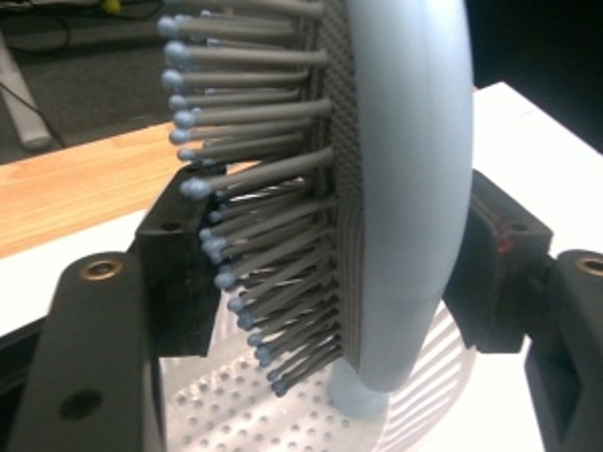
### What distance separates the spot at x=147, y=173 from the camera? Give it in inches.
approx. 13.0 in

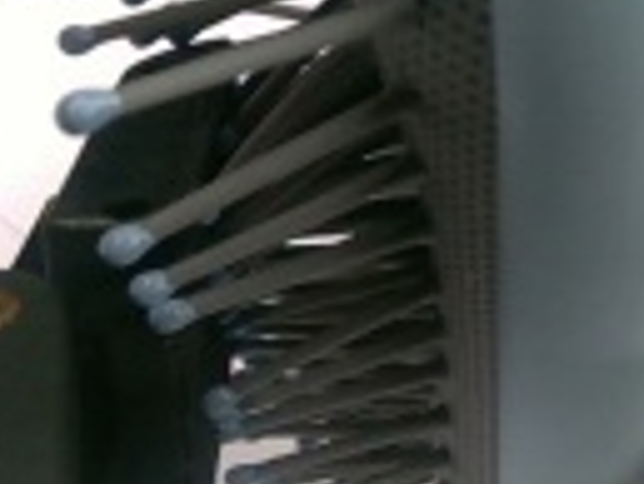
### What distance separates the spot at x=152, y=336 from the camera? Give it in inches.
approx. 3.4 in

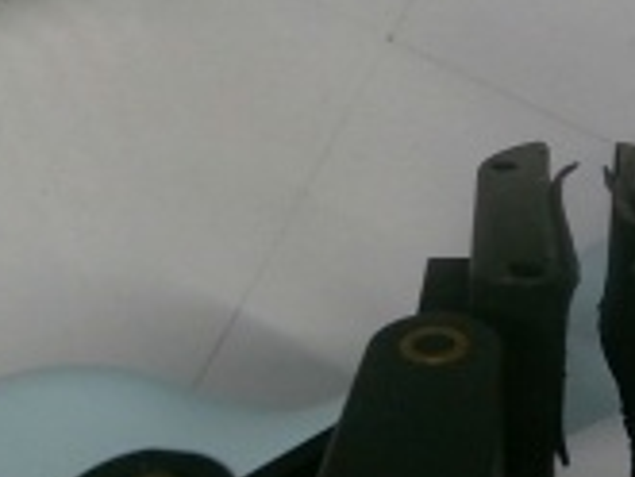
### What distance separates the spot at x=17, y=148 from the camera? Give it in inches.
approx. 7.0 in

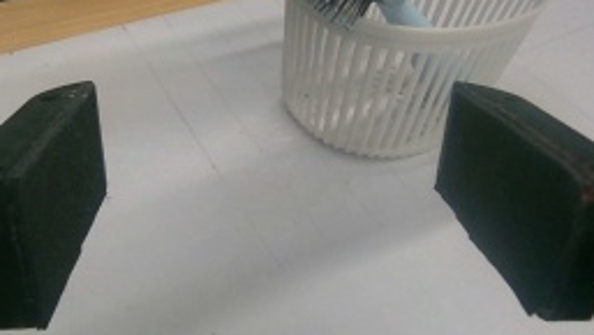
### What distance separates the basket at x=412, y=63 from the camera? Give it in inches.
approx. 9.4 in

